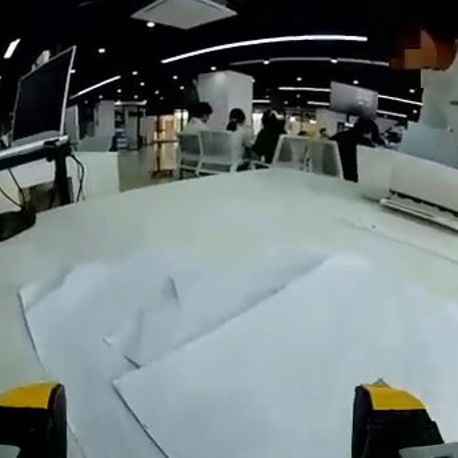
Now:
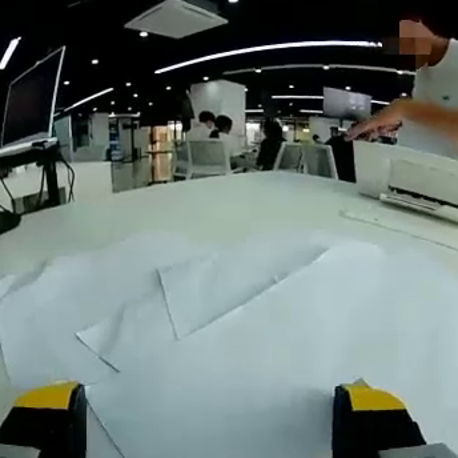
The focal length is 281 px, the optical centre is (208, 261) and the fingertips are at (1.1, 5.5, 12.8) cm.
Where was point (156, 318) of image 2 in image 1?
[172, 323]
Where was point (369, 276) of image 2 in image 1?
[364, 287]
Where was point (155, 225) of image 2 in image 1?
[166, 230]
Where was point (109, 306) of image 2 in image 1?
[129, 311]
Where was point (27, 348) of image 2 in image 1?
[61, 350]
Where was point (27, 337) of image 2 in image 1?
[59, 341]
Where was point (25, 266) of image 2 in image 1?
[47, 272]
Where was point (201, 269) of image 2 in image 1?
[210, 277]
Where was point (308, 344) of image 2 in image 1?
[303, 348]
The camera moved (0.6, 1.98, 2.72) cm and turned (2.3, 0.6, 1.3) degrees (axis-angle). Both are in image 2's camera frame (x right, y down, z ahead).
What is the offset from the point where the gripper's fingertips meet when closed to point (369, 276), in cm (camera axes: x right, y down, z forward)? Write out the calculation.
In image 1: (364, 287)
Lens distortion: too large to triangulate
Depth ≈ 22.5 cm
Right of the camera ≈ 14.6 cm
Down from the camera ≈ 1.3 cm
From the fingertips = (right, down, depth) − fingertips = (14.6, 1.3, 22.5) − (1.1, 5.5, 12.8) = (13.5, -4.2, 9.7) cm
Would the fingertips close on that exact spot? no
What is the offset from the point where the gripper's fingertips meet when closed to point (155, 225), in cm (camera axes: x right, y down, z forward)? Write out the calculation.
In image 1: (166, 230)
Lens distortion: small
Without the rotation = (166, 230) rotated by (-2.3, -0.6, -1.3) degrees = (163, 242)
Shift in y = 242 − 225 = 17 px
Pixels from centre = 242 − 261 = -19 px
Depth = (focal length × move down − pixels from centre × move ahead) / shift = (281 × 1.98 − (-19) × 2.72) / 17 = (556.38 − (-51.68)) / 17 = 608.06 / 17 = 35.8 cm
Right of the camera ≈ -6.9 cm
Down from the camera ≈ -4.7 cm
From the fingertips = (right, down, depth) − fingertips = (-6.9, -4.7, 35.8) − (1.1, 5.5, 12.8) = (-8.0, -10.2, 23.0) cm
Would the fingertips close on that exact spot? no
